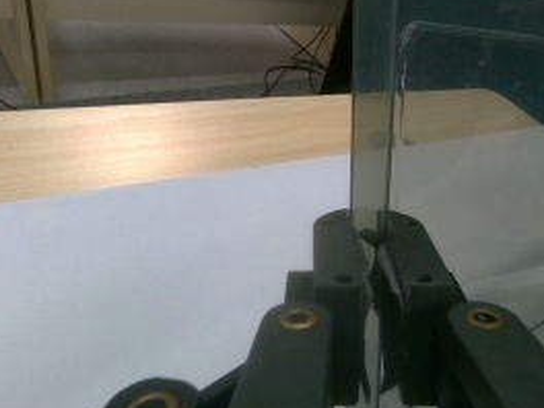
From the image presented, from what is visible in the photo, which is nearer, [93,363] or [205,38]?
[93,363]

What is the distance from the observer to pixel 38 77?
1335 millimetres

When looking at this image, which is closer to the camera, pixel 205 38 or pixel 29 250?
pixel 29 250

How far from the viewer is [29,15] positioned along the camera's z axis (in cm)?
121.7

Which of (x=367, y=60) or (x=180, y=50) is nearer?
(x=367, y=60)

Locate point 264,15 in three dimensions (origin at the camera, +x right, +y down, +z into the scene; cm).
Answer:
(-2.0, -65.3, 158.5)

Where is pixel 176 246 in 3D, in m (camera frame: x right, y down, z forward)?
(-0.043, 0.020, 0.210)

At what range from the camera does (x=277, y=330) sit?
0.222 feet

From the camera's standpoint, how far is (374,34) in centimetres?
9.6

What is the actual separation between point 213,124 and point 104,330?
18.8 centimetres

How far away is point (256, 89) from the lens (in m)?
1.768

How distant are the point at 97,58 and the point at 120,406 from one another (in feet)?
5.834

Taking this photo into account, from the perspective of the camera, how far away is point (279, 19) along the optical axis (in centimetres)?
163.2

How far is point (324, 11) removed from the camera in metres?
1.704

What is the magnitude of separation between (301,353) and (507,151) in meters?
0.143

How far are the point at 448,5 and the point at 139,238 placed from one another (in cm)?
15.6

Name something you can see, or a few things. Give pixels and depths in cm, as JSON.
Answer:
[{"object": "lid", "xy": [501, 157], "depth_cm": 16.6}]

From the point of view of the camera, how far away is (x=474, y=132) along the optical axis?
0.156m
